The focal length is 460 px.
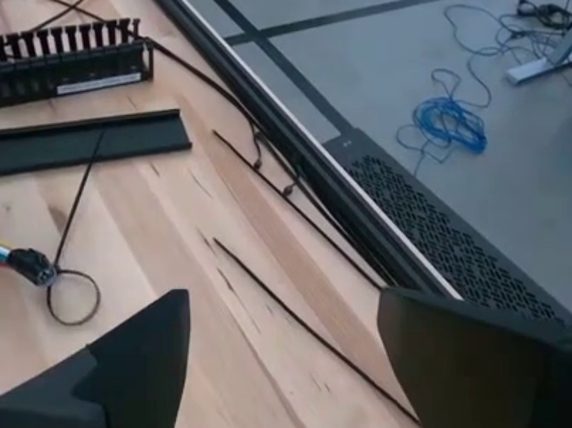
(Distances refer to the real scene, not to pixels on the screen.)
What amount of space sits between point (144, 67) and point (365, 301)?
0.333 m

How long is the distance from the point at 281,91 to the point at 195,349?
67.44 inches

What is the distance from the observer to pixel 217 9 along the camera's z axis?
2216mm

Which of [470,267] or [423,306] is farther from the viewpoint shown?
[470,267]

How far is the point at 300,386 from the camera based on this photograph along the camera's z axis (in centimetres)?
32.9

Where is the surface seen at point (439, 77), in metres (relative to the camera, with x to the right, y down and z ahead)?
(0.708, -0.638, 2.240)

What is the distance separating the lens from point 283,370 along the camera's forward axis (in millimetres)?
333

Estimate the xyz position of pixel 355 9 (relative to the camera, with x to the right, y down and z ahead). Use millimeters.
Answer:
(358, -1077, 2486)

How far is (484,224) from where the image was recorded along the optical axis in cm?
170.2

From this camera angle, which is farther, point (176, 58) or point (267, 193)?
point (176, 58)

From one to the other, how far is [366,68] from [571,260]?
1.137m

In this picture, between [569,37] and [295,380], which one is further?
[569,37]

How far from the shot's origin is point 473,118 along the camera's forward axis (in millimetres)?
2085

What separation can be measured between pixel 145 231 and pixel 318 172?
0.169 m

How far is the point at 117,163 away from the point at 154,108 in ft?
0.284

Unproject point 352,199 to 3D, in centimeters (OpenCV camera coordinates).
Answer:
(6.0, -1.3, 42.9)

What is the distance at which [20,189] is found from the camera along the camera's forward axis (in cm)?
37.7

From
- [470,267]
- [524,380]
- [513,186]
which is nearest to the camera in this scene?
[524,380]

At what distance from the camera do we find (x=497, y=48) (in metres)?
2.525

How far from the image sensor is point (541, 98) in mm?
2303

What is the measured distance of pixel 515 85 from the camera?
91.75 inches

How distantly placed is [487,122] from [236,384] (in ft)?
6.744

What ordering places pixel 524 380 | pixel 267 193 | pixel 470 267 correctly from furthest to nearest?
1. pixel 470 267
2. pixel 267 193
3. pixel 524 380
